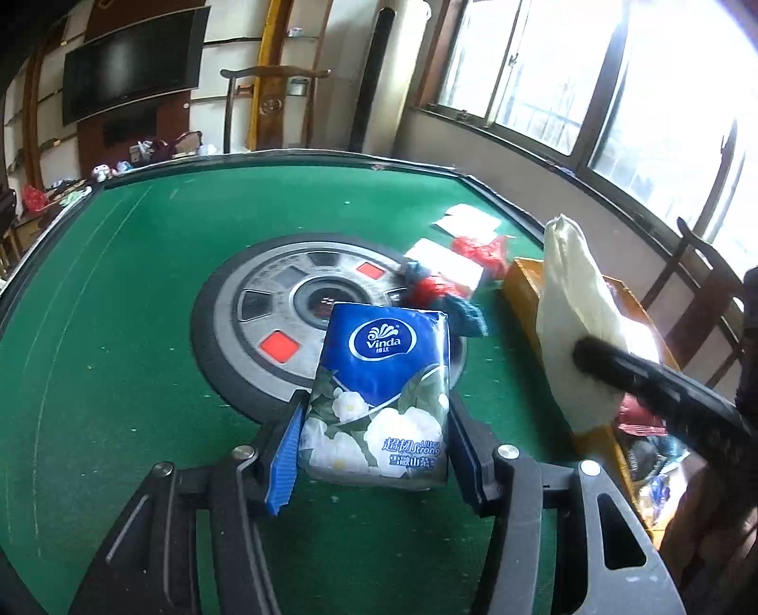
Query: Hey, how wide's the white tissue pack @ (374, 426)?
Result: 54 millimetres
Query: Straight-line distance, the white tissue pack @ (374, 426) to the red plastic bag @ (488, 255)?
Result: 252 millimetres
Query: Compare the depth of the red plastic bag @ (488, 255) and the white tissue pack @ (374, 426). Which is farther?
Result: the red plastic bag
